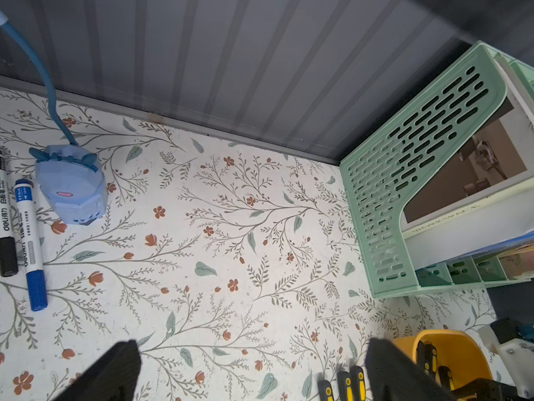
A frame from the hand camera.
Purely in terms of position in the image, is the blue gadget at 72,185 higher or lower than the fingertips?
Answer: Higher.
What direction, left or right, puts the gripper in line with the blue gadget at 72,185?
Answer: Left.
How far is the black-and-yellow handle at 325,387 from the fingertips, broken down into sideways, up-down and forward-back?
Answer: Right 10.3 centimeters, down 27.1 centimeters, forward 14.5 centimeters.
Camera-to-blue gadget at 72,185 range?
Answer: 25.5 centimeters.
